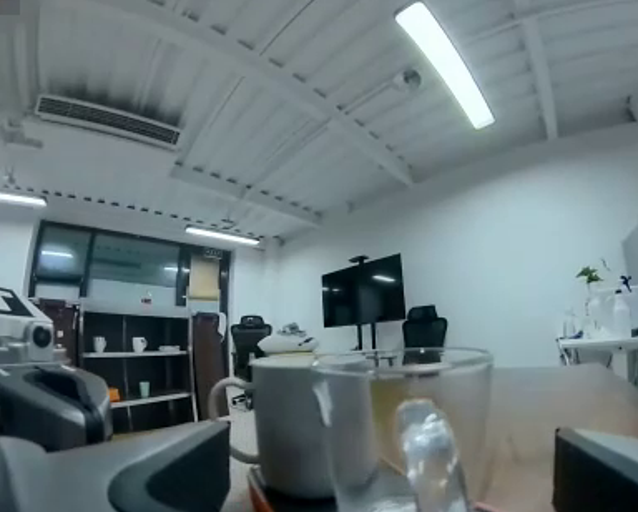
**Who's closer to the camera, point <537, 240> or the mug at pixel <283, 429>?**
the mug at pixel <283, 429>

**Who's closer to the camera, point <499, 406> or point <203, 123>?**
point <499, 406>

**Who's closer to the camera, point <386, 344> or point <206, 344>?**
point <206, 344>

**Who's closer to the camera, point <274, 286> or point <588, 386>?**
point <588, 386>

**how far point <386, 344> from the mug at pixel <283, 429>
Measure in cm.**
292cm

